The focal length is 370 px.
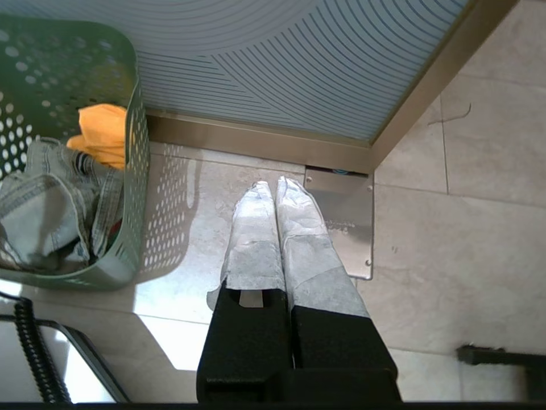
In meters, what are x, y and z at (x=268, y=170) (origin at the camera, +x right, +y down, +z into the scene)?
(-0.011, -0.076, 0.821)

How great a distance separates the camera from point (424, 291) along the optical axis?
80.8 centimetres

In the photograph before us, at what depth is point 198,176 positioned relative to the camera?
786 millimetres

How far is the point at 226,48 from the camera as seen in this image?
1.723 ft

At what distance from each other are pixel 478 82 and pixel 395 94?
0.559m

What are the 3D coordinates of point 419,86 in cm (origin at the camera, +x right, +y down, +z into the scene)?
(21.0, -17.1, 54.5)

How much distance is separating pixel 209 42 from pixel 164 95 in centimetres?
17.8

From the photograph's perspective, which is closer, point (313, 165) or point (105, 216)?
point (105, 216)

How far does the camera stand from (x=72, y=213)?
1.889 feet

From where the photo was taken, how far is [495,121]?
0.968 metres

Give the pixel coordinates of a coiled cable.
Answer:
(32, 341)

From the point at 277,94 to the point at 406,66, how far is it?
0.657 ft

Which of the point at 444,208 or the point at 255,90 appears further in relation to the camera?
the point at 444,208

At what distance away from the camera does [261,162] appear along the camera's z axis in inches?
32.46

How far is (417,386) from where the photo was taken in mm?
746

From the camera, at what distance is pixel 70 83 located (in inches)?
24.02

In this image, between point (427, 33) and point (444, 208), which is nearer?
point (427, 33)

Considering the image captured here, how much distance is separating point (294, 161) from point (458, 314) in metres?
0.469
